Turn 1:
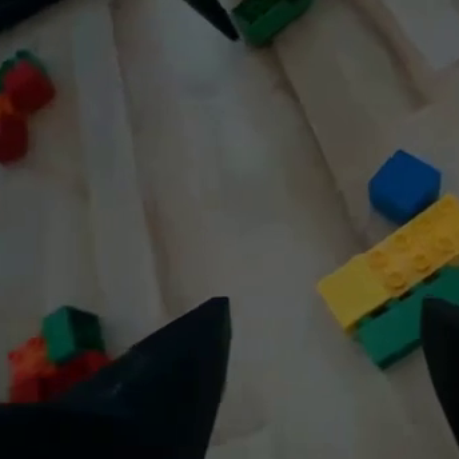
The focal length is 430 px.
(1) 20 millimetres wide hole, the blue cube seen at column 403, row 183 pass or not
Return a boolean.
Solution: false
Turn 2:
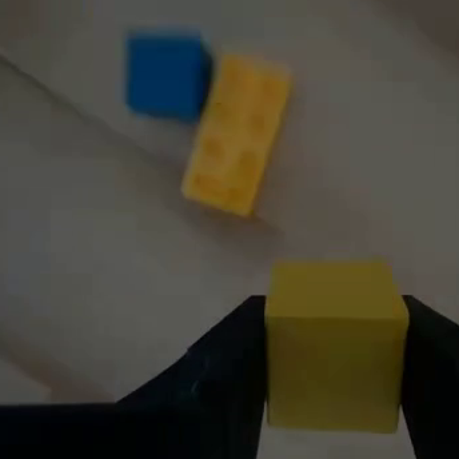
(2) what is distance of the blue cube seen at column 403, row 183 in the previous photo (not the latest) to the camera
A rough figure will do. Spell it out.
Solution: two hundred forty-five millimetres
